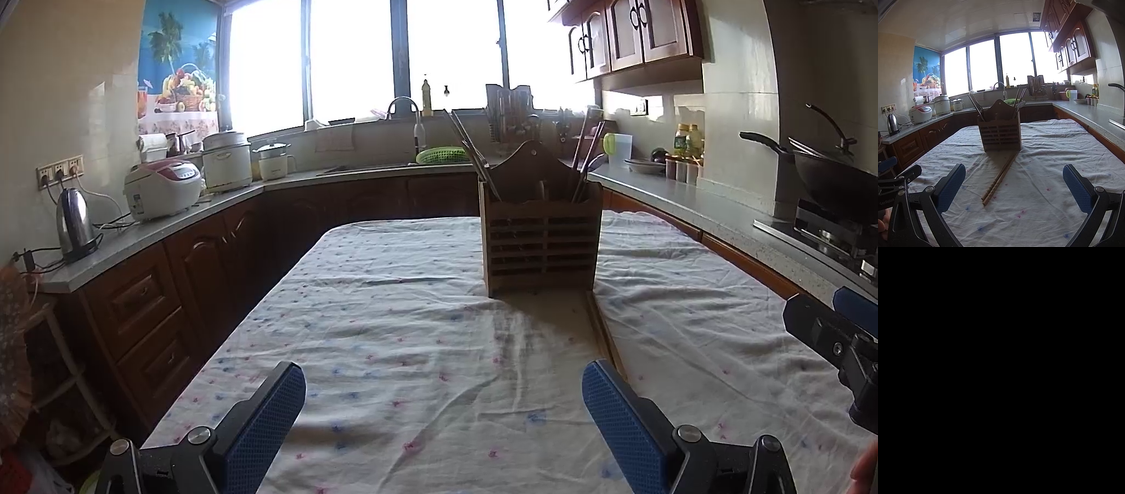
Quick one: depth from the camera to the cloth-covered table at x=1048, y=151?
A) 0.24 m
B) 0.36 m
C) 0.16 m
B
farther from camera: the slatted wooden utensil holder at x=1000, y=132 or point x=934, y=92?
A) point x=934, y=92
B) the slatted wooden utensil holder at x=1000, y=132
A
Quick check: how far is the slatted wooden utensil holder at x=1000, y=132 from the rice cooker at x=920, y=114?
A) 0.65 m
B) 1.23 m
B
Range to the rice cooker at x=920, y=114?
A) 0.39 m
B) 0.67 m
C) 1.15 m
C
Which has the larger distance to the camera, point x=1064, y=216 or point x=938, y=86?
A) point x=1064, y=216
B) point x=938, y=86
B
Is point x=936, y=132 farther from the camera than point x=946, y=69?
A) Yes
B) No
B
